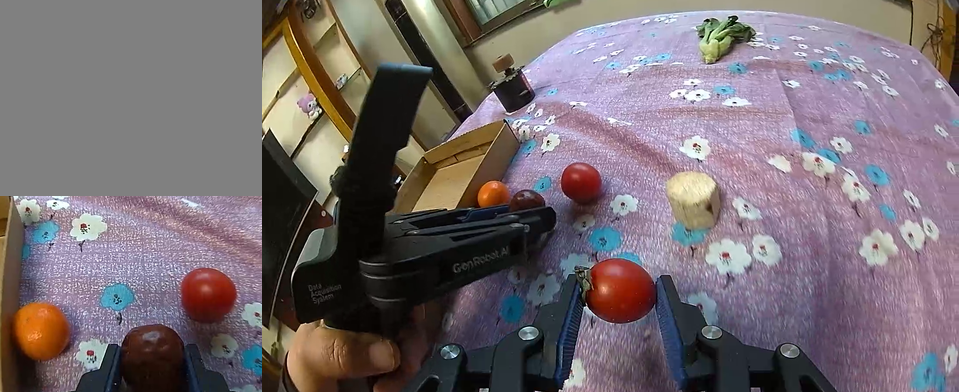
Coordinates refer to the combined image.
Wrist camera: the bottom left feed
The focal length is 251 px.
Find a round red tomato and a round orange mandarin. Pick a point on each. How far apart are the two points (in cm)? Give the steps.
Round red tomato: at (207, 295), depth ≈ 13.1 cm
Round orange mandarin: at (41, 330), depth ≈ 11.7 cm
Gap across the image ≈ 8.7 cm
Depth gap = 13.1 - 11.7 = 1.4 cm
Total distance = sqrt(gap across the image^2 + depth gap^2) = sqrt(8.7^2 + 1.4^2) = 8.8 cm
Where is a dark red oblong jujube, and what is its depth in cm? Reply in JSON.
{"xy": [153, 358], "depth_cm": 10.1}
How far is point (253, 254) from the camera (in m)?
0.170
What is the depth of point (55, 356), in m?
0.126
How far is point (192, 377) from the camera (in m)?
0.093
